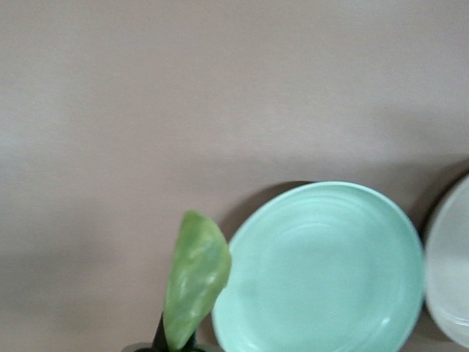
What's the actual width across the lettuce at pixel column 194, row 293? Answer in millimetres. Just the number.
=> 21
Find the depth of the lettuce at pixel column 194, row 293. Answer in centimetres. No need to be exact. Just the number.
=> 13
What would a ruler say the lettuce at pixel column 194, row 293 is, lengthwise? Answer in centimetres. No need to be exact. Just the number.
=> 5
